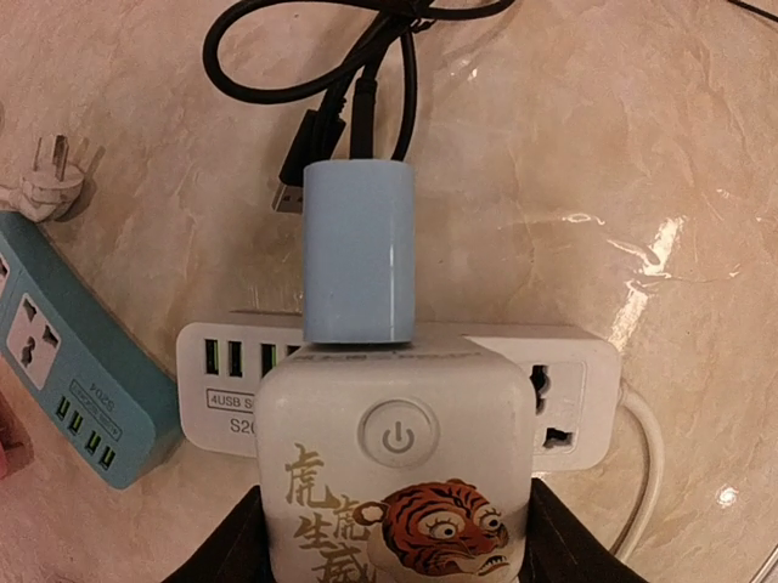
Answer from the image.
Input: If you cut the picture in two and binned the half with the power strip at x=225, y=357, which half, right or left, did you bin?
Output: left
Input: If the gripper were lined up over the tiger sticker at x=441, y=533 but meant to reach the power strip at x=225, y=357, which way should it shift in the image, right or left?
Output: left
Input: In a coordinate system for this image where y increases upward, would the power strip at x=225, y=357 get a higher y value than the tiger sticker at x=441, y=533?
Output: yes
